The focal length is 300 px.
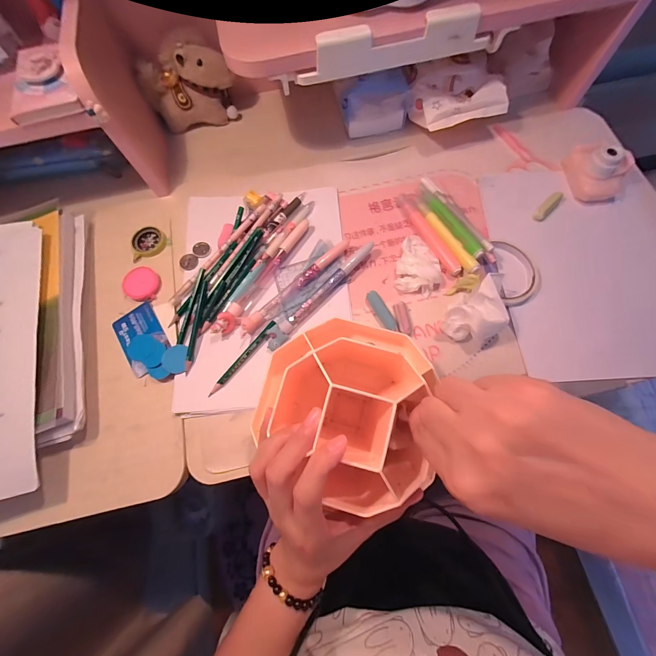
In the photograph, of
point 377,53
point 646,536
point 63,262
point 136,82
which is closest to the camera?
point 646,536

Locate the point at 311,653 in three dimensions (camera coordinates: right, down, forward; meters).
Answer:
(-0.016, 0.310, 0.289)

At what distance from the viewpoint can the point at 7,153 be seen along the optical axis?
413mm

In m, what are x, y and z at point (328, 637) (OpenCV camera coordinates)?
(0.000, 0.299, 0.293)

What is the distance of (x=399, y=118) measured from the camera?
1.484ft

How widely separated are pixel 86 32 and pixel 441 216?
17.55 inches

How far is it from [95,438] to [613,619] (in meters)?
1.103

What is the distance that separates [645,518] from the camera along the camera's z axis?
0.392 feet

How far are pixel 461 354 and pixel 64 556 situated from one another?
0.637 metres

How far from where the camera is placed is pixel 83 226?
42.4 centimetres

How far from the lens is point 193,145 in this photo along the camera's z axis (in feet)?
1.588

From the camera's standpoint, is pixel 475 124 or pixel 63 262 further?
pixel 475 124

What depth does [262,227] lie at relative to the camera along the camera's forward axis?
0.397m

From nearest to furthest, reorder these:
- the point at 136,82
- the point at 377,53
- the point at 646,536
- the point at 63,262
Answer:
the point at 646,536, the point at 377,53, the point at 63,262, the point at 136,82

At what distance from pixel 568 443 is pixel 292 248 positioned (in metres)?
0.345

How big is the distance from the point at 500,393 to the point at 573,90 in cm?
55.3

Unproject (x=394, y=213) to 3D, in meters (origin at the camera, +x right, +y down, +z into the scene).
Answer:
(0.092, -0.160, 0.421)

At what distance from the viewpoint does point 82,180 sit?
17.87 inches

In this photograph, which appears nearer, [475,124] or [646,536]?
[646,536]

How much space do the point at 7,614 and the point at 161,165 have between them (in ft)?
2.021

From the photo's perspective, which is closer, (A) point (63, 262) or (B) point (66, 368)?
(B) point (66, 368)

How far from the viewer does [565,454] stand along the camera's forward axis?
12.8 centimetres

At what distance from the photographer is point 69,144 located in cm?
42.8
